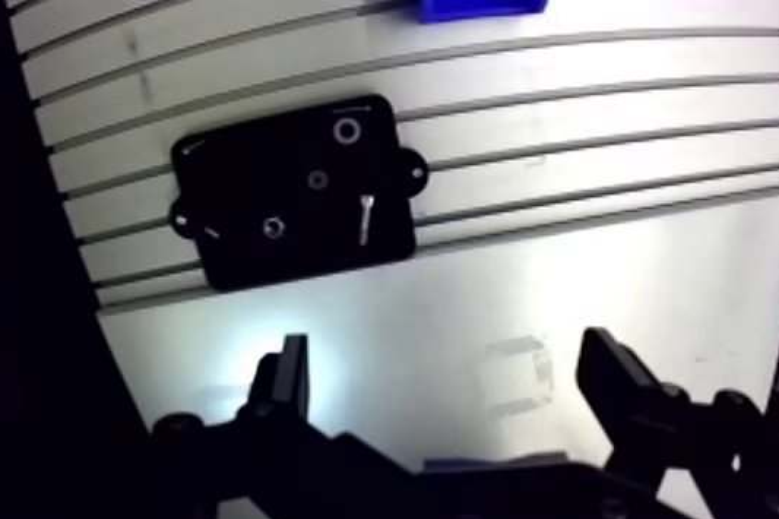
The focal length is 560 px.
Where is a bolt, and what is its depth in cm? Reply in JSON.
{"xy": [367, 217], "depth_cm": 50.4}
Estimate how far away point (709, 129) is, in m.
0.473
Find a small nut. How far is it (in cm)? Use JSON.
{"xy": [274, 228], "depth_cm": 51.3}
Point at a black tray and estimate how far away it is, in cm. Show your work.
Position in the image: (237, 160)
Edges: (168, 220), (429, 168)
Apparent size = √((429 - 168)² + (220 - 168)²) = 266 px
Physical size ≈ 24.5 cm
Depth = focal length · physical size / apparent size = 560 · 24.5 / 266 = 51.6 cm
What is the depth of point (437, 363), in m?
0.568
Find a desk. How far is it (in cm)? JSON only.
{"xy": [636, 278], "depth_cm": 52.5}
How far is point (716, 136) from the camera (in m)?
0.472
